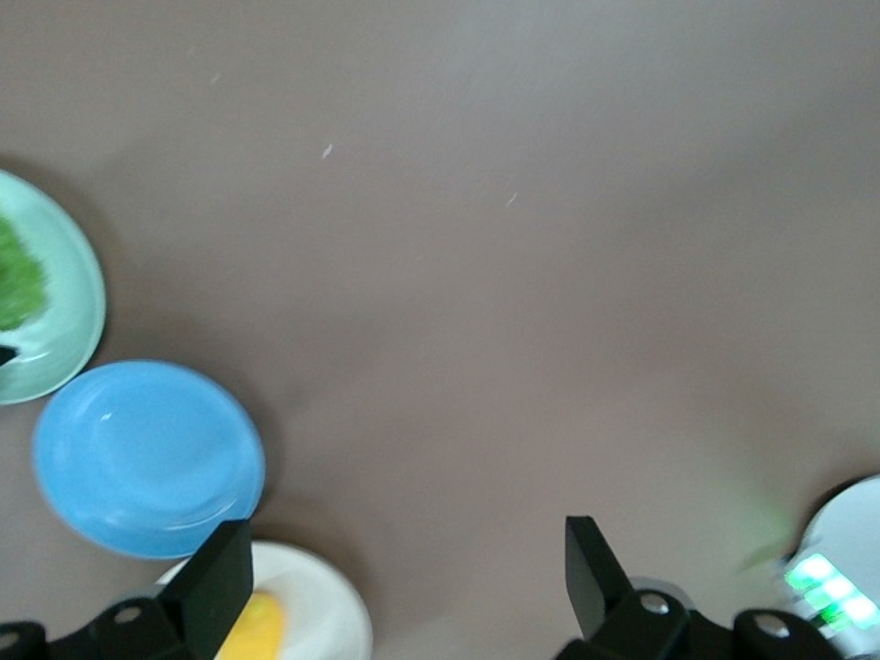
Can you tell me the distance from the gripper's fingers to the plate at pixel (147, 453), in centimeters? approximately 42.7cm
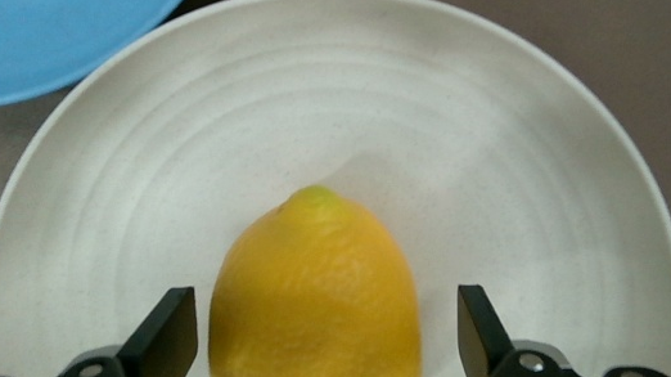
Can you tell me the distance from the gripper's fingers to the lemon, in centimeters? approximately 3.9cm
